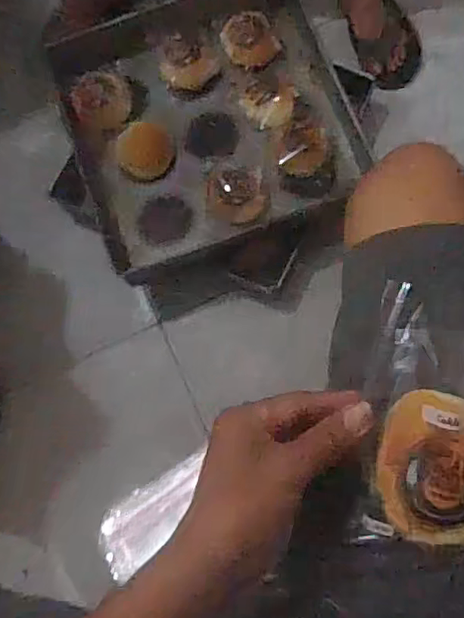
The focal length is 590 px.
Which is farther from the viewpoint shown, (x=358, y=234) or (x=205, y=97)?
(x=205, y=97)

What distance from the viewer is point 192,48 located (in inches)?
37.92

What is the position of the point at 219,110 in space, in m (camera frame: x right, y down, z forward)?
(-0.019, -0.315, 0.941)

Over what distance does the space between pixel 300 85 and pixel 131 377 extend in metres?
0.533

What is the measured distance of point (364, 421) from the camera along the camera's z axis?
370mm

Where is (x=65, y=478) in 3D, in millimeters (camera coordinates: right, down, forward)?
(-256, 263, 947)

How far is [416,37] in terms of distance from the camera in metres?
1.017

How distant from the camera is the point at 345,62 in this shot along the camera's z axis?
0.975 metres

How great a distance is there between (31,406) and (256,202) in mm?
470

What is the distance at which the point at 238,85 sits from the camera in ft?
3.071

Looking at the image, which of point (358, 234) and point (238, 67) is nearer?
point (358, 234)

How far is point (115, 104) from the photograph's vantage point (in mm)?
961

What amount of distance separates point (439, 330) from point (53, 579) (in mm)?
743

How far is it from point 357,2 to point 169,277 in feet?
1.899

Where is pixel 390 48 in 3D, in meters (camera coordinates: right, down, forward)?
(0.278, -0.458, 1.009)

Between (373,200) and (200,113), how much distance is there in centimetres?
56.8

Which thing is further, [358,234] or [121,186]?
[121,186]

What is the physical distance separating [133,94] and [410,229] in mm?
662

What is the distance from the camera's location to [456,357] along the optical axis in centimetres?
43.7

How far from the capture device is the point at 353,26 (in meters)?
1.022

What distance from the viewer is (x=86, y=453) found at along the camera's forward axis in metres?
0.959
